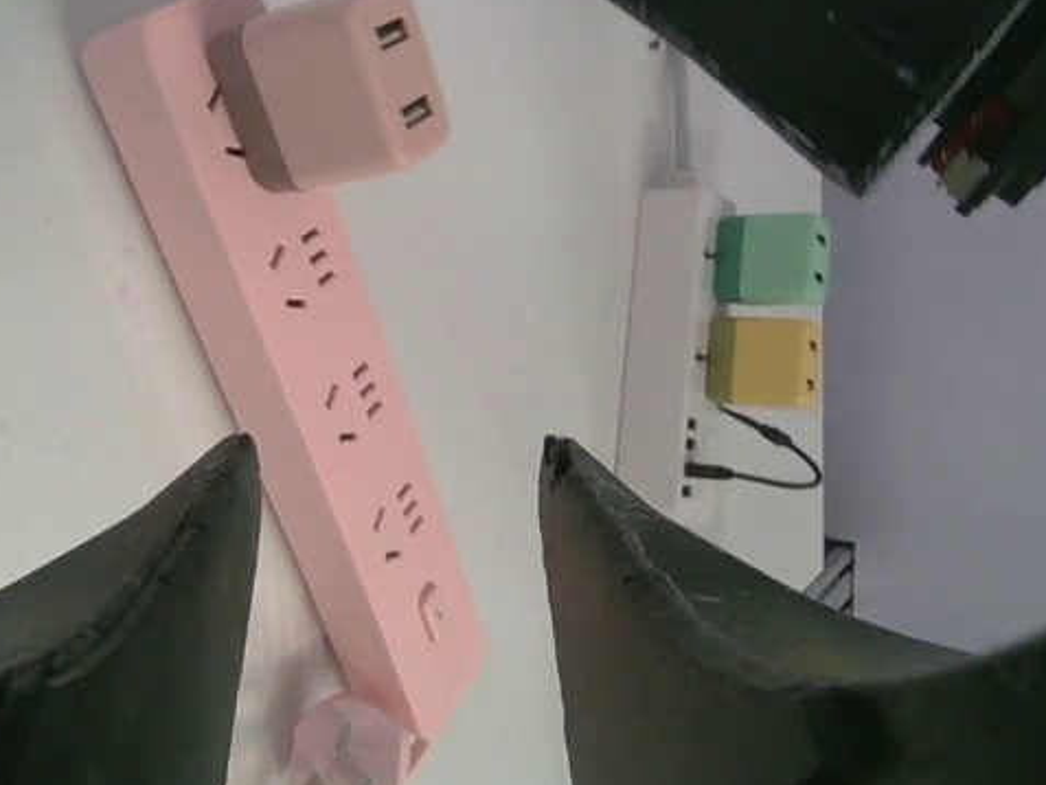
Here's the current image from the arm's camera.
(1) If the gripper ignored the item closer to the image's bottom edge, which of the pink power strip or the plug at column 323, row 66 would it pick?
Solution: the plug
(2) Is the horizontal gap from the pink power strip to the right edge bigger than half the image width?
Solution: yes
